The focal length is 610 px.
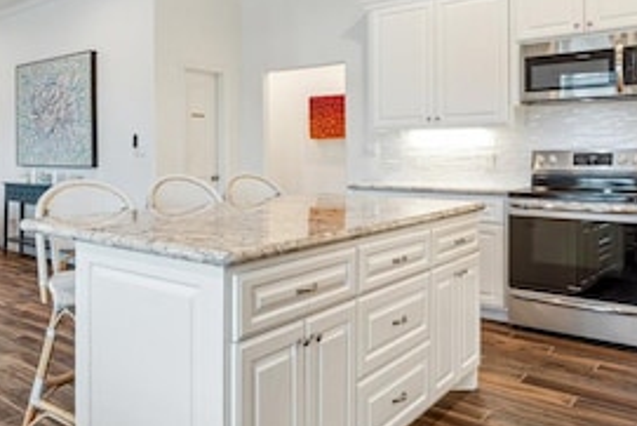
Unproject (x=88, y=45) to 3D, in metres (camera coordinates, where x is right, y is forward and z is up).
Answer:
(-2.35, 5.68, 1.70)

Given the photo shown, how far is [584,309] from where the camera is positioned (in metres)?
4.27

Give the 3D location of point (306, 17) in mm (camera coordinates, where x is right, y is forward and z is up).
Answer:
(-154, 5775, 1874)

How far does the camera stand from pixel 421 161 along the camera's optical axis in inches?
209

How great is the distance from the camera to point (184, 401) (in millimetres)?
1681

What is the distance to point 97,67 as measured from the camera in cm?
561

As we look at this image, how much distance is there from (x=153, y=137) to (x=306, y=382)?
12.6ft

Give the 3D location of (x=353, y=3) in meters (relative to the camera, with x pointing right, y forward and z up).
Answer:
(0.26, 5.51, 1.89)

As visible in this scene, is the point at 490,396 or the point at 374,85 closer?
the point at 490,396

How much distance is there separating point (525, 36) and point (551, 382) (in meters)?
2.20

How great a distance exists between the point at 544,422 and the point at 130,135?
393 centimetres

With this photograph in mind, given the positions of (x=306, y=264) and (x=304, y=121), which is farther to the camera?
(x=304, y=121)

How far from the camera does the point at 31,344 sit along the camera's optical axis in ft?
11.6

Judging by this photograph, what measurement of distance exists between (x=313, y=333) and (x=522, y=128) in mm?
3421

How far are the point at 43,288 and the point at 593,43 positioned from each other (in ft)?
12.1

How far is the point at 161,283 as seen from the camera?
1693 millimetres

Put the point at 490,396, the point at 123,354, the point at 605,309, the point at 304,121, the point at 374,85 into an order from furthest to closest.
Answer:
the point at 304,121 > the point at 374,85 > the point at 605,309 > the point at 490,396 > the point at 123,354

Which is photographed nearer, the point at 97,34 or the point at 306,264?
the point at 306,264

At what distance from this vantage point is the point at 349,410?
217cm

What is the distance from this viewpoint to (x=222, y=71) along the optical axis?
234 inches

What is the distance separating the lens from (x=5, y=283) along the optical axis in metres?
5.03

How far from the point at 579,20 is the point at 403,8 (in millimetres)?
1189

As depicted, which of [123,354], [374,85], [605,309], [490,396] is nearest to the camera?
[123,354]
